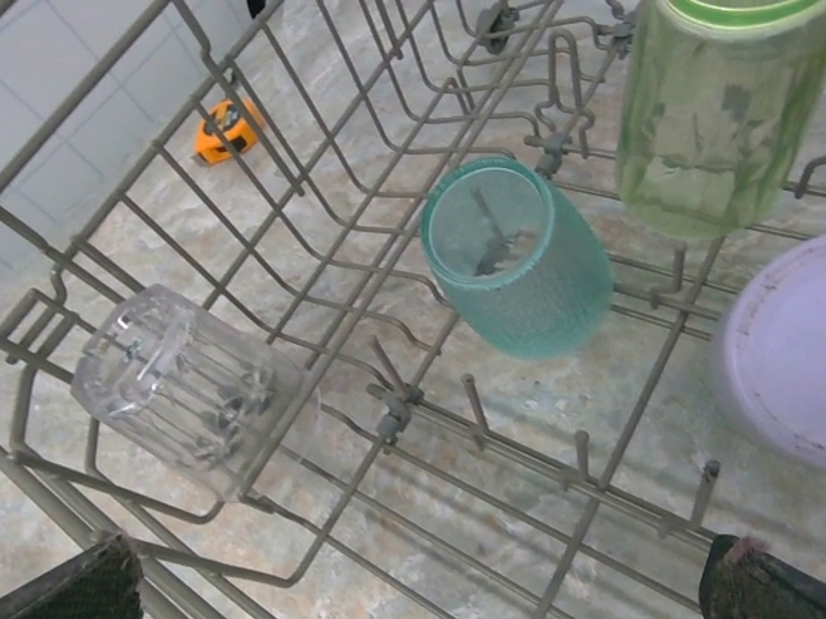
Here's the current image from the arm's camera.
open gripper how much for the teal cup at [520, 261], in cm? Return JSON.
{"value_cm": 6.3}
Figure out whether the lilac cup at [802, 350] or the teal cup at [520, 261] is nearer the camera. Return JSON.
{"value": "lilac cup"}
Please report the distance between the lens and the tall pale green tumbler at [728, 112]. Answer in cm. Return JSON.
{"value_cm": 20.8}
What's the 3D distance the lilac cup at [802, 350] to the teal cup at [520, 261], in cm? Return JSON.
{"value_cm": 10.2}
